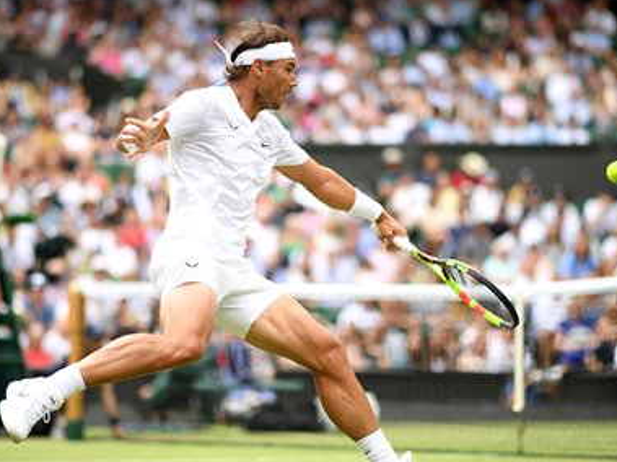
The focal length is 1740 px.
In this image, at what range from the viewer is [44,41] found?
2943cm

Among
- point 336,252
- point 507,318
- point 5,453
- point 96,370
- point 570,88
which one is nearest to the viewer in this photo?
point 96,370

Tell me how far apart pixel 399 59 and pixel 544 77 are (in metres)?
2.57

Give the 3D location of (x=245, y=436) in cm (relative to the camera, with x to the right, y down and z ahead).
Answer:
(-65, 210, 1776)

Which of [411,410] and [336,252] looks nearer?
[411,410]

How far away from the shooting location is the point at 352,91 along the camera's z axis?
28.4 m

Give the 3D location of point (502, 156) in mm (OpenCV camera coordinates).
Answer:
(2979, -1139, 26749)

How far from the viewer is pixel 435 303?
1920 centimetres

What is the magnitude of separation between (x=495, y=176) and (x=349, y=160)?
2252 mm

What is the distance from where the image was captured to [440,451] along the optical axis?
14.8 m

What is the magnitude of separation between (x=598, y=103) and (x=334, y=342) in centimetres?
2085

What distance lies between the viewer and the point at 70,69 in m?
28.5

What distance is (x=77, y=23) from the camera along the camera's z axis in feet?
99.1

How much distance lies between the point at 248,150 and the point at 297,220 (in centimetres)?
1657

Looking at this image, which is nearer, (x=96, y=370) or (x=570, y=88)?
(x=96, y=370)

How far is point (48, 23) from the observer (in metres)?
30.0

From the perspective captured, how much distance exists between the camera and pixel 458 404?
58.7ft

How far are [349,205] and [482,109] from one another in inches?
755

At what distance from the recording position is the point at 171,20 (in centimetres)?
3084

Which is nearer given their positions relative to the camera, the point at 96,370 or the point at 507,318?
the point at 96,370

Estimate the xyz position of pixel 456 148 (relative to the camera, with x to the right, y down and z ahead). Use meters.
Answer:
(2.25, -1.25, 26.46)

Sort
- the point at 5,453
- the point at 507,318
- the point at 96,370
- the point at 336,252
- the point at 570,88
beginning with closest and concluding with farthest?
the point at 96,370
the point at 5,453
the point at 507,318
the point at 336,252
the point at 570,88

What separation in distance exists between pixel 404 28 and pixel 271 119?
74.3ft
